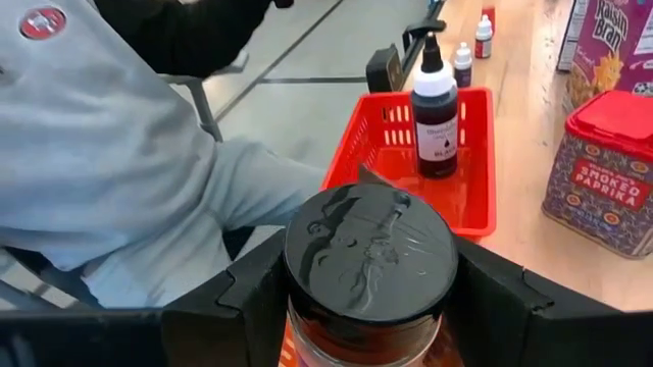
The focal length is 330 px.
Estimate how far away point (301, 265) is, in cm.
7.9
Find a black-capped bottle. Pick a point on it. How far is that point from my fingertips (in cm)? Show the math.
Where the fingertips would meet: pixel (359, 241), depth ≈ 10.9 cm
Black-capped bottle: pixel (436, 113), depth ≈ 24.5 cm
Ahead = object depth − fingertip depth = 24.5 − 10.9 = 13.6 cm
Right of the fingertips ≈ 7.0 cm
Down from the fingertips ≈ -7.2 cm
Total distance = √(ahead² + right² + down²) = √(13.6² + 7.0² + (-7.2)²) = 16.9 cm
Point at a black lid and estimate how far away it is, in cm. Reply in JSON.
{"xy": [369, 259], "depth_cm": 8.0}
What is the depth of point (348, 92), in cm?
217.5
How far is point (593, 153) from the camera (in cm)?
18.8
